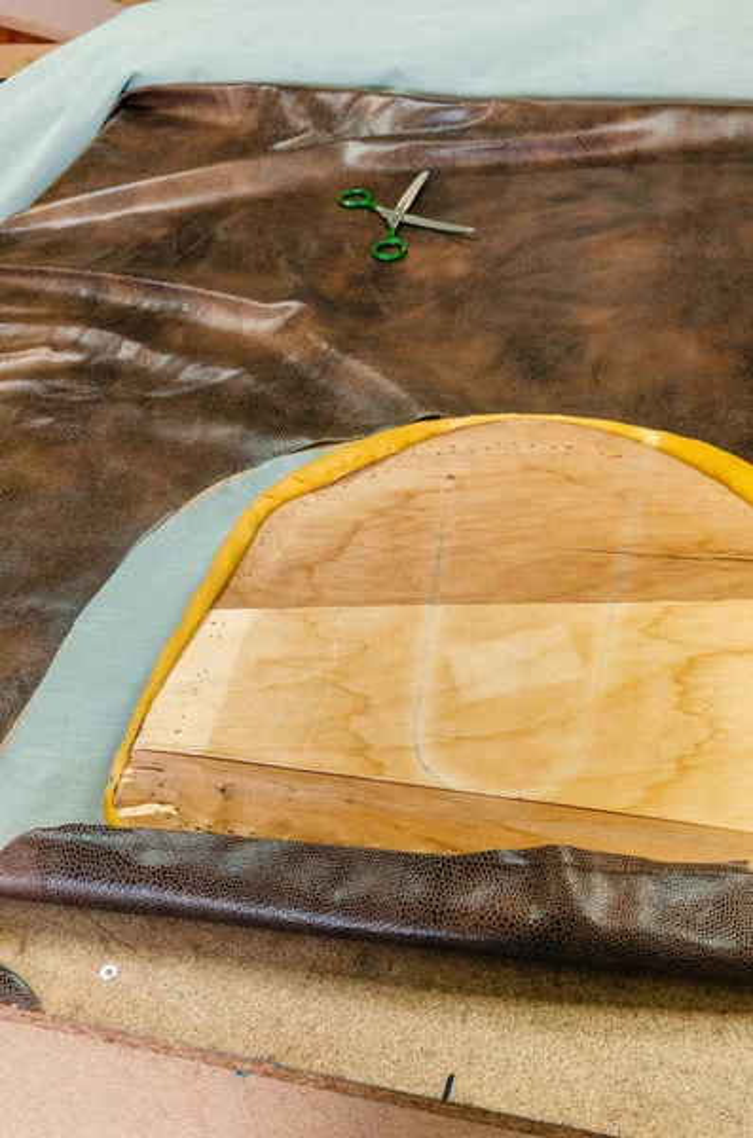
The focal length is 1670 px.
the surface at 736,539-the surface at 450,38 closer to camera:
The surface at 736,539.
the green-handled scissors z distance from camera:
231 cm.
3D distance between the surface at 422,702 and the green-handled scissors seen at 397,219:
87 cm.
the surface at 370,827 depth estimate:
164 cm.
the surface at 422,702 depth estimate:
170 cm.
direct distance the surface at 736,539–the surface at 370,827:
51 cm.
